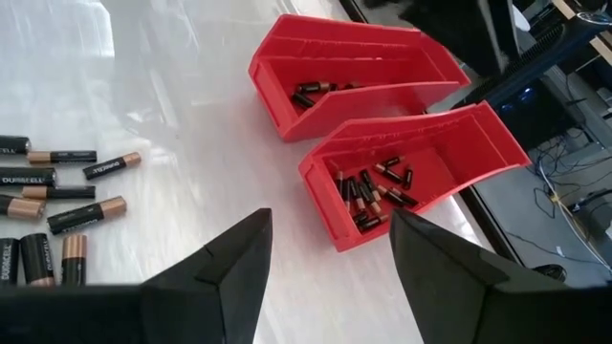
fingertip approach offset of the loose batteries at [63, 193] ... 0.112 m
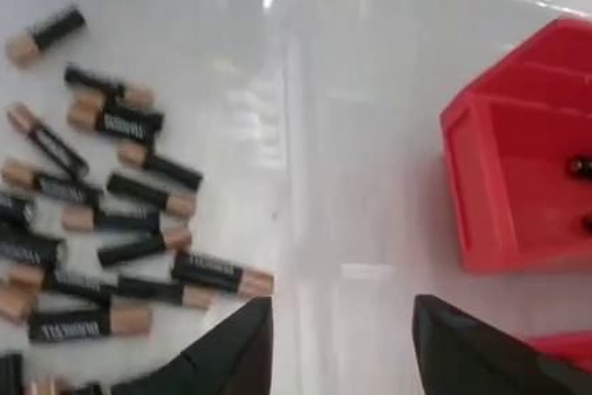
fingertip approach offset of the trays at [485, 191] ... 0.124 m
